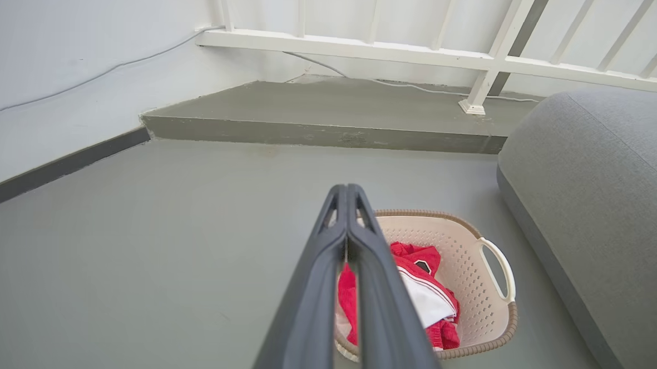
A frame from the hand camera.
Give me the depth of the basket at 467,252. Answer: 19.3 in.
Can you see whether the surface at 625,183 or the surface at 311,163 is farther from the camera? Answer: The surface at 311,163.
Is the surface at 267,215 more distant from the camera than 10 in? Write 1 for yes and 0 for no. Answer: 1
